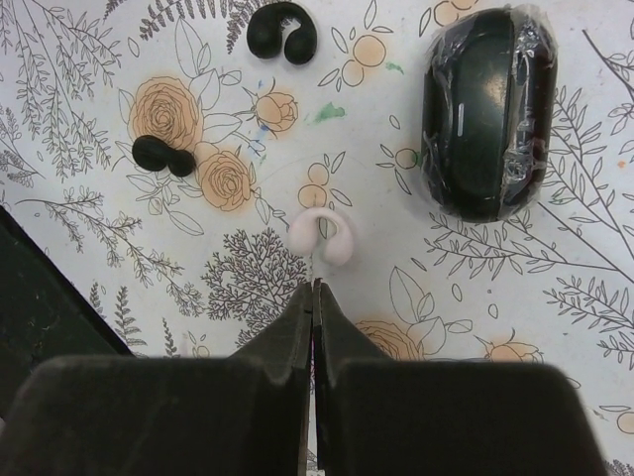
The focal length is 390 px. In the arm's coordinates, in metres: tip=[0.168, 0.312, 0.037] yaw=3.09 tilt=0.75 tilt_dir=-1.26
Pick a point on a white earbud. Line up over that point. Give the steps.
White earbud: pixel (304, 230)
Spot straight below the gripper: (331, 276)
Error right in the picture ≈ -0.011 m
Error up in the picture ≈ 0.020 m
Picture right, in the arm's axes = (cos(yaw), sin(yaw)) = (cos(3.09), sin(3.09)) = (-0.999, 0.052)
Picture up, in the arm's axes = (-sin(yaw), cos(yaw)) = (-0.052, -0.999)
Move = error right * picture right + error up * picture up = -0.011 * (-0.999, 0.052) + 0.020 * (-0.052, -0.999) = (0.010, -0.021) m
Target = tip + move = (0.168, 0.312) + (0.010, -0.021) = (0.178, 0.291) m
Distance to move = sqrt(0.010^2 + (-0.021)^2) = 0.023 m
Lined up already (within 0.02 m)? 0.023 >= 0.02, so no
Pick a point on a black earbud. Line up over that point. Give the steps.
Black earbud: pixel (264, 25)
Spot straight below the gripper: (331, 276)
Error right in the picture ≈ -0.022 m
Error up in the picture ≈ 0.100 m
Picture right, in the arm's axes = (cos(yaw), sin(yaw)) = (cos(3.09), sin(3.09)) = (-0.999, 0.052)
Picture up, in the arm's axes = (-sin(yaw), cos(yaw)) = (-0.052, -0.999)
Move = error right * picture right + error up * picture up = -0.022 * (-0.999, 0.052) + 0.100 * (-0.052, -0.999) = (0.017, -0.101) m
Target = tip + move = (0.168, 0.312) + (0.017, -0.101) = (0.185, 0.211) m
Distance to move = sqrt(0.017^2 + (-0.101)^2) = 0.102 m
Lined up already (within 0.02 m)? 0.102 >= 0.02, so no
